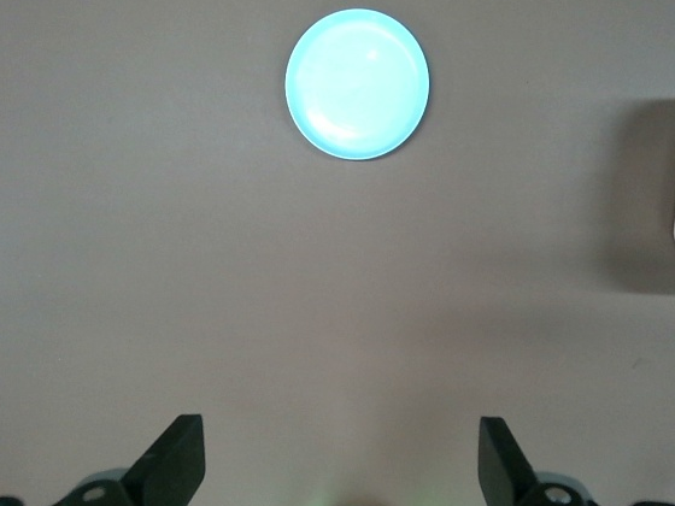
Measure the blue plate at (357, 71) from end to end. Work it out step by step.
Real size ≈ 18.5 cm
Edge pixels: (357, 10), (357, 159)
Size in pixels = 159 - 10 = 149 px
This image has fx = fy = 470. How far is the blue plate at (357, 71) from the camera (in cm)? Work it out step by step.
Distance = focal length × real size / size in pixels = 470 × 18.5 / 149 = 58.4 cm
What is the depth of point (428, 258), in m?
0.653
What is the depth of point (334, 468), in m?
0.721
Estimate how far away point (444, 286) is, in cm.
65.9
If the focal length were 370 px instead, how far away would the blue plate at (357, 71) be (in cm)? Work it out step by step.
Distance = focal length × real size / size in pixels = 370 × 18.5 / 149 = 45.9 cm
